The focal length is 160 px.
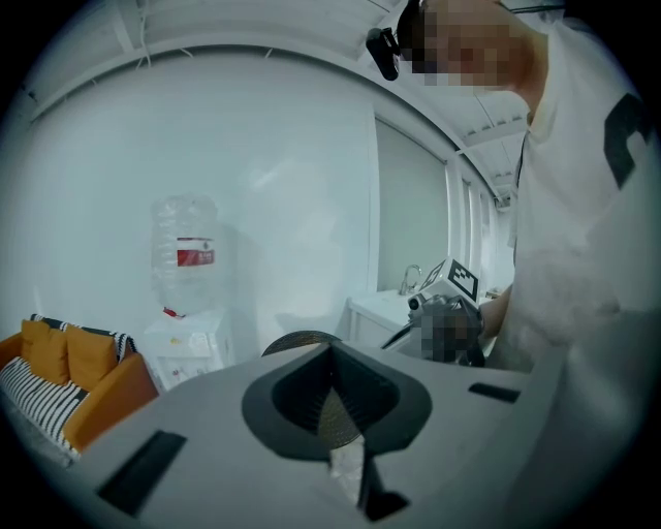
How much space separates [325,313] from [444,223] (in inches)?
82.68

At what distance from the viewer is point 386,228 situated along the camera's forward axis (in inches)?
53.68

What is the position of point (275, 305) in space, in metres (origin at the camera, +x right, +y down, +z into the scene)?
(-0.316, 0.227, 0.860)

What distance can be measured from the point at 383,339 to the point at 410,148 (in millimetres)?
2101

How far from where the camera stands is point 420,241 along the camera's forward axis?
5.341ft

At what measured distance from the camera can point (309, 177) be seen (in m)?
0.881

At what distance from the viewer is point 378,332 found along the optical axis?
0.829 metres

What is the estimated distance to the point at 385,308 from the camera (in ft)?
2.955

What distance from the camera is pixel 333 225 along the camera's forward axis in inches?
38.31

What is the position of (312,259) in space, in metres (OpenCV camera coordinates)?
(-0.106, -0.038, 0.934)

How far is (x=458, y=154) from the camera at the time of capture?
70.68 inches

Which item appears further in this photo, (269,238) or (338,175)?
(338,175)

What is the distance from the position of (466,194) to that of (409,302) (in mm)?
3588

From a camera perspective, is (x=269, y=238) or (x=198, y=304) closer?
(x=198, y=304)

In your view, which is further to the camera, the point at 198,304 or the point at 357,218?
the point at 357,218

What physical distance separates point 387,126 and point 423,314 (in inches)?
81.12

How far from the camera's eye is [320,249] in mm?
951

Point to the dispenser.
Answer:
(190, 349)
